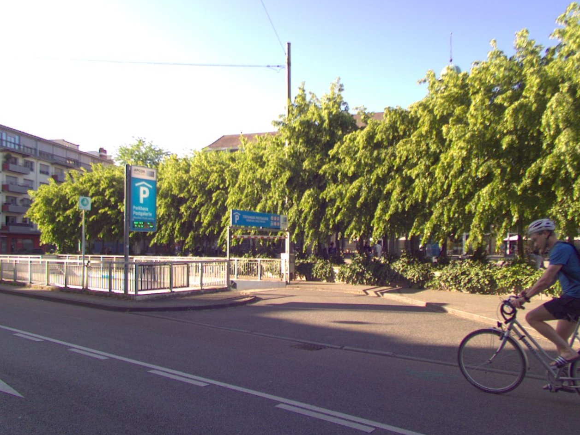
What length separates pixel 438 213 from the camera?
18.3 meters

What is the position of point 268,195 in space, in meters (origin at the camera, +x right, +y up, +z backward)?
(-1.02, 1.01, -21.82)

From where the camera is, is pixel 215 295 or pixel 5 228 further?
pixel 5 228

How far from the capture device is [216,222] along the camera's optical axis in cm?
2655

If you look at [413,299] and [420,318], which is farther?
[413,299]

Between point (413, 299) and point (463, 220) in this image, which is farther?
point (463, 220)

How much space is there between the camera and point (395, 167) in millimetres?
16394

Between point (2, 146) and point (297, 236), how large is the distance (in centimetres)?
5789

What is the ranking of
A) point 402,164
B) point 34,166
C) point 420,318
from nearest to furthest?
point 420,318
point 402,164
point 34,166

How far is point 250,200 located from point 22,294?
11.5 metres

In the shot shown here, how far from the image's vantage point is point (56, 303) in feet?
44.0

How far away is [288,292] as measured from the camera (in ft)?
58.2

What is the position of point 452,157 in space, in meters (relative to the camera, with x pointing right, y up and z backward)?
(4.95, 1.78, -14.83)

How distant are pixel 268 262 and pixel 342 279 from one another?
6.26 m

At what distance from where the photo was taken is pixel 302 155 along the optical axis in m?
21.4

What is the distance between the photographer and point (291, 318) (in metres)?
10.8

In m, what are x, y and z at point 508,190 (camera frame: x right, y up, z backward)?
(6.01, 0.71, -13.51)

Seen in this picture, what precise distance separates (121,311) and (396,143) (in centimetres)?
1113

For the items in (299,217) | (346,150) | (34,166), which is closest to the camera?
(346,150)

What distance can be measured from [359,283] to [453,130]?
693 centimetres

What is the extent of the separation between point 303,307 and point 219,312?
236cm

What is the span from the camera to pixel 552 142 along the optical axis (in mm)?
13082

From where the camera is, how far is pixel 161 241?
29374 mm
